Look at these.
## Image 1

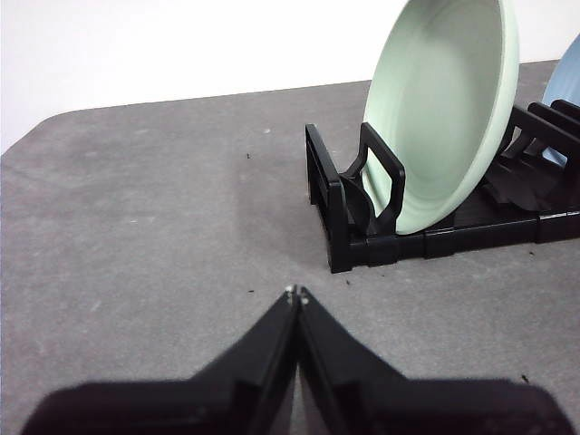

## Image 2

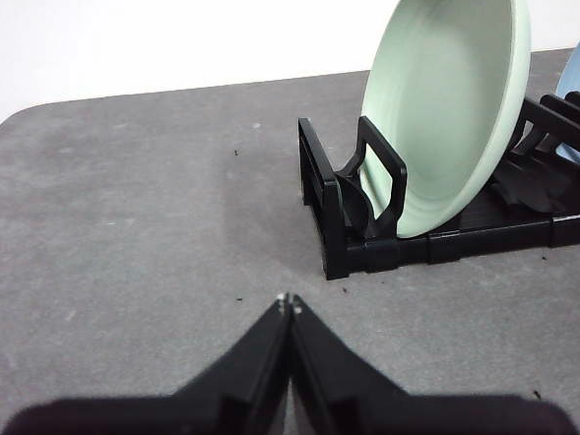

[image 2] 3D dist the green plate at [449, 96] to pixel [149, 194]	0.284 meters
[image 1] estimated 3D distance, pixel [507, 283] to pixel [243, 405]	0.282 meters
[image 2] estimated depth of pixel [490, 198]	0.375 meters
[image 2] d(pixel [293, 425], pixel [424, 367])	0.079 meters
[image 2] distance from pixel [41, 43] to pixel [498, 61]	0.659 meters
